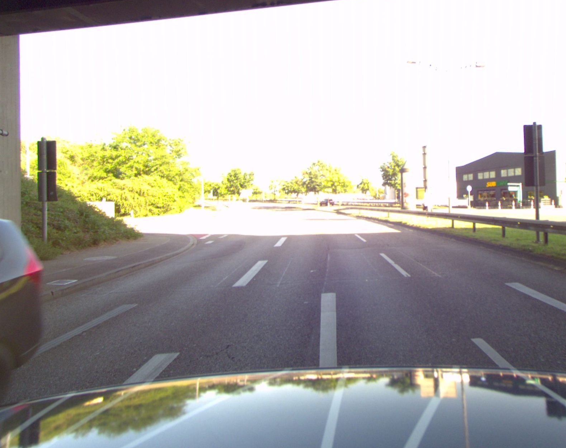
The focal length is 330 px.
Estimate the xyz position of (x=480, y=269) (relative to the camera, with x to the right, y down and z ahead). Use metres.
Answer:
(4.51, 1.06, 6.79)

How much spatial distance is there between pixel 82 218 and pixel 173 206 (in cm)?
3576

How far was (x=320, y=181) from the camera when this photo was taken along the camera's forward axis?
2317 inches

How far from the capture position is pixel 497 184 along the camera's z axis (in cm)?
4341

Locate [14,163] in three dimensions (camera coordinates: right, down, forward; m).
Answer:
(-6.61, -1.59, 9.75)

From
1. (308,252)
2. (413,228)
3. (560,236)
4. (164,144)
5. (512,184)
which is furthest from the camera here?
(164,144)

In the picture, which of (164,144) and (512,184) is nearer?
(512,184)

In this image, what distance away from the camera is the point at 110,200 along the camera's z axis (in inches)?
1864

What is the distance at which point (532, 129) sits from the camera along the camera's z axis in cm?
809

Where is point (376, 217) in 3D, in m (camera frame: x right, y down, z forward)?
(8.18, -0.56, 27.00)

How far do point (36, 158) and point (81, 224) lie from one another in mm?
3495

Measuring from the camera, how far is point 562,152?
113ft

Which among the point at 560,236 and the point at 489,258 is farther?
the point at 489,258

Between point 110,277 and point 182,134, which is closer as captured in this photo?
point 110,277

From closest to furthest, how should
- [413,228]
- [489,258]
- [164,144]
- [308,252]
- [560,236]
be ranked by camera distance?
[560,236] → [489,258] → [308,252] → [413,228] → [164,144]

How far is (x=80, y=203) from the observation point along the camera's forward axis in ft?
61.0

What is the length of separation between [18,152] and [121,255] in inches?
153

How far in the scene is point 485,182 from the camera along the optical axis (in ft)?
150

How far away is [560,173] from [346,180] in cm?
2843

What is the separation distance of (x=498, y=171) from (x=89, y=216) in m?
49.2

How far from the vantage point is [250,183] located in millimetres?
57383

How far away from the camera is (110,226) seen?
53.9 ft

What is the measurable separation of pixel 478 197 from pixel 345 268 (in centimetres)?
4974
